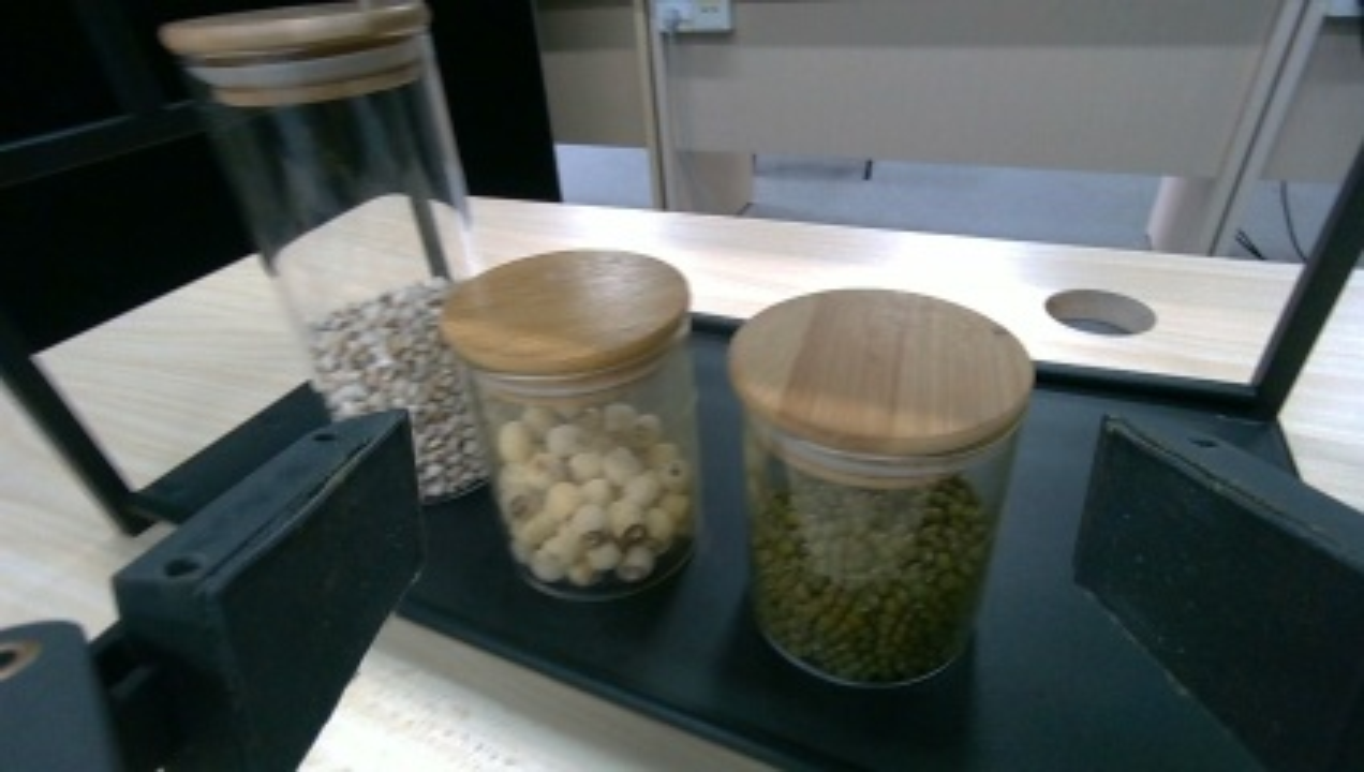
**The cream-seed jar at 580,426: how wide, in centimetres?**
Around 6.5 centimetres across.

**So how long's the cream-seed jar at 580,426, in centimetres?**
I'd say 11.2 centimetres.

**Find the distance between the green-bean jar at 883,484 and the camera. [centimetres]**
I'd say 16.2 centimetres.

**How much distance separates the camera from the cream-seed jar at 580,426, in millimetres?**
Maybe 196 millimetres.

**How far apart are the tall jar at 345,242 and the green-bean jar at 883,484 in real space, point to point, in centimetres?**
Roughly 17.8 centimetres.

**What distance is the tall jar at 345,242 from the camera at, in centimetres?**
Around 22.2 centimetres.

